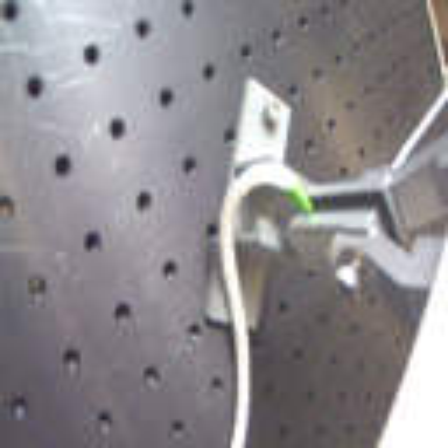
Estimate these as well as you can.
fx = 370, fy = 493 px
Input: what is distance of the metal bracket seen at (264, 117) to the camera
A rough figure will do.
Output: 18 cm
